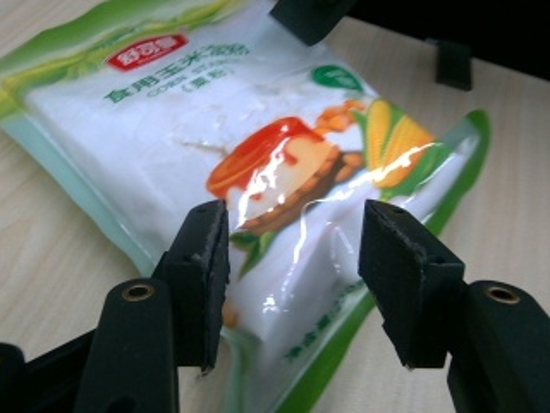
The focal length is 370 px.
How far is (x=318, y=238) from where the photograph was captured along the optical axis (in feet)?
0.37

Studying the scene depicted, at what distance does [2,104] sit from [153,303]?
5.78 inches

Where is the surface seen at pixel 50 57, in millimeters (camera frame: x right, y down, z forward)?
(-105, -69, 169)

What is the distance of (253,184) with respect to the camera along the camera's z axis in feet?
0.38

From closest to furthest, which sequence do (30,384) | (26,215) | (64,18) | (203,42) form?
(30,384), (26,215), (203,42), (64,18)

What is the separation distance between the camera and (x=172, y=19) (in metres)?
0.19

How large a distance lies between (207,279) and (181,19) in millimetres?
166

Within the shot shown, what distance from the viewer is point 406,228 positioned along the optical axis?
81 millimetres

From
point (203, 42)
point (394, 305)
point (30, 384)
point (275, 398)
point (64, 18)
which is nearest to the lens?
point (30, 384)

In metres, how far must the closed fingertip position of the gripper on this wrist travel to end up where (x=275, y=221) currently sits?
0.007

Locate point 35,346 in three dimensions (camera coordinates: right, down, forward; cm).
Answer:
(-8.0, 4.7, 12.0)

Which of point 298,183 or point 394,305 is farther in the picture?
point 298,183

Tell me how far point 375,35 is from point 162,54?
141 mm

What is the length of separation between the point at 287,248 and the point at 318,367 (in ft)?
0.13

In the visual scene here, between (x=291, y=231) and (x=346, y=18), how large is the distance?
19.3 cm

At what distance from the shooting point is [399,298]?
0.08 m

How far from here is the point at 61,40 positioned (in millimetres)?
182

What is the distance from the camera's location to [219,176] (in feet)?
0.39

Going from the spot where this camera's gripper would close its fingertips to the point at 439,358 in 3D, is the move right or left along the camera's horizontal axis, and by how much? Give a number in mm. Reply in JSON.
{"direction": "right", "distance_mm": 26}

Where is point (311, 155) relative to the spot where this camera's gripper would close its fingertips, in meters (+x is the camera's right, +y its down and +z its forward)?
(0.006, -0.024, 0.006)

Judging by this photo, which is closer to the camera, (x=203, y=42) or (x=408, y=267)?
(x=408, y=267)

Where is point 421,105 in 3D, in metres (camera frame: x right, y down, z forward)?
(0.081, -0.056, 0.209)

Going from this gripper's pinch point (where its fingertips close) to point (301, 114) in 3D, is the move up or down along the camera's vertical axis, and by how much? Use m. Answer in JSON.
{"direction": "up", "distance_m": 0.039}

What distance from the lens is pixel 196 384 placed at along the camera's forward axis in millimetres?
121

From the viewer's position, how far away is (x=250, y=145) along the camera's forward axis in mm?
123

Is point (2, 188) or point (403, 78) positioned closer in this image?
point (2, 188)
